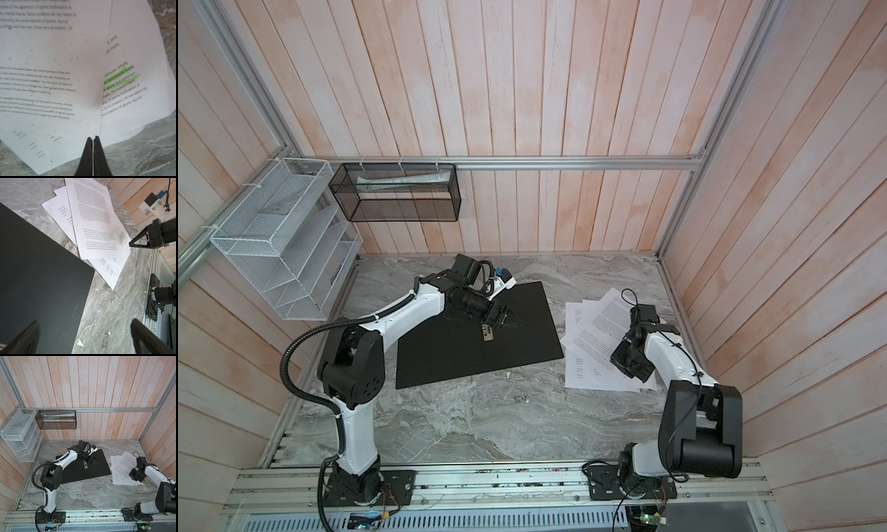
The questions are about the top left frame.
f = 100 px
How far should the end effector advance along its axis to be level with the top sheet at pixel (33, 53)?

56mm

Horizontal alignment with the top sheet at pixel (33, 53) requires moving which way, left or right?

left

